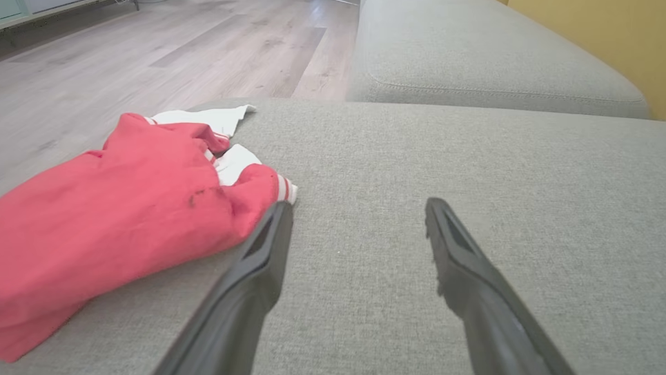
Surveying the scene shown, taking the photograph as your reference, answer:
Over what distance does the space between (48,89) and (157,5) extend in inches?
69.68

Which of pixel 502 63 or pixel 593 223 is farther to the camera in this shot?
pixel 502 63

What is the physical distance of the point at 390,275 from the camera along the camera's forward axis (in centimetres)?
20.7

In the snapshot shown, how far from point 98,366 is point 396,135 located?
0.949 ft

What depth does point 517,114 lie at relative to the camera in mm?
400

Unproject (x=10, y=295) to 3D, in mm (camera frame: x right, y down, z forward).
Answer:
(-154, 52, 166)

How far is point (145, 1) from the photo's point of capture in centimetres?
283.5

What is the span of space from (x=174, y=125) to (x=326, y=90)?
44.66 inches

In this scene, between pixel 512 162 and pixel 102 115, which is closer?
pixel 512 162

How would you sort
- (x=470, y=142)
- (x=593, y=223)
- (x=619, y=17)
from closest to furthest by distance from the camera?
(x=593, y=223), (x=470, y=142), (x=619, y=17)

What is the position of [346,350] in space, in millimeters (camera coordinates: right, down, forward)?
(7, 84, 176)

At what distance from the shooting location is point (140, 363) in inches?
6.97

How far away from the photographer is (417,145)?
0.33m

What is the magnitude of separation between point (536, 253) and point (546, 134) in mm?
189

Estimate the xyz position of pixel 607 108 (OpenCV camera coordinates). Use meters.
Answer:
(0.484, -0.140, 0.547)

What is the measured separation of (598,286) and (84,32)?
2.71m

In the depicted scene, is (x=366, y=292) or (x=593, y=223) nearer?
(x=366, y=292)

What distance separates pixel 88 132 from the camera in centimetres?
111.2

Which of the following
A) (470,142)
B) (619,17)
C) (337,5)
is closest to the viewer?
(470,142)

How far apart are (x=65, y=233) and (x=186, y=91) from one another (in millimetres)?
1322

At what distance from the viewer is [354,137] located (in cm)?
34.0

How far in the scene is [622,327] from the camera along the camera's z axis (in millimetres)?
173

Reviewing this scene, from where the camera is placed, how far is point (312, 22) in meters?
2.37
